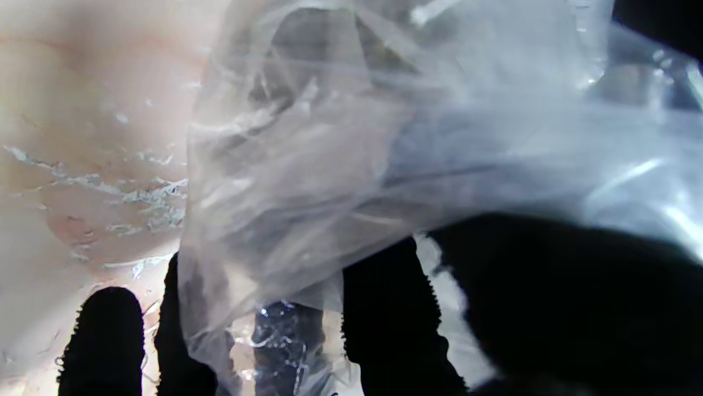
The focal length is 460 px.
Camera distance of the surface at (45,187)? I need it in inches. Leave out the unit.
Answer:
7
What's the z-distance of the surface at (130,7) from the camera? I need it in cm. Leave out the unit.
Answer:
22
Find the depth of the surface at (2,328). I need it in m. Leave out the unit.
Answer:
0.17
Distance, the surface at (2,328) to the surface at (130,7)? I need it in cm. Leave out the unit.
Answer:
16
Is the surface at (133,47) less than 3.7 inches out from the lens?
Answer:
no
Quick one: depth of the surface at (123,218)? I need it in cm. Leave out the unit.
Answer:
23
